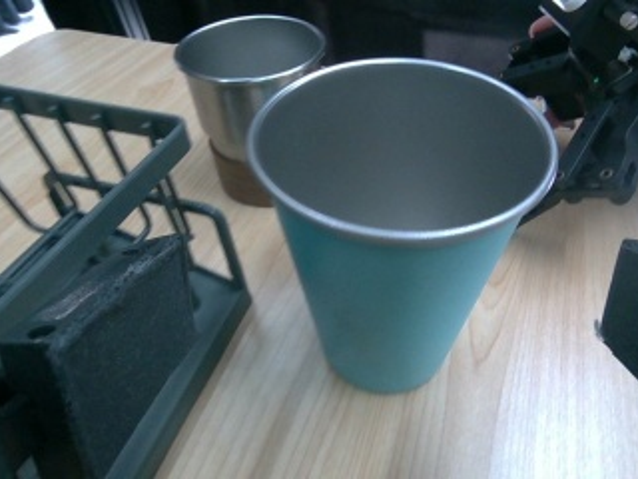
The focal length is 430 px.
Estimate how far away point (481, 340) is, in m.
0.200
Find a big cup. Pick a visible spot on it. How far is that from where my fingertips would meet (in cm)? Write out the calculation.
Where the fingertips would meet: at (396, 264), depth ≈ 11.2 cm
Big cup: at (401, 150), depth ≈ 16.5 cm
Ahead = object depth - fingertip depth = 16.5 - 11.2 = 5.3 cm
Right of the fingertips ≈ 0.7 cm
Down from the fingertips ≈ -4.0 cm
Distance = √(ahead² + right² + down²) = √(5.3² + 0.7² + (-4.0)²) = 6.7 cm
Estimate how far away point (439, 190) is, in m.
0.168
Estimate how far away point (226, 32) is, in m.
0.241
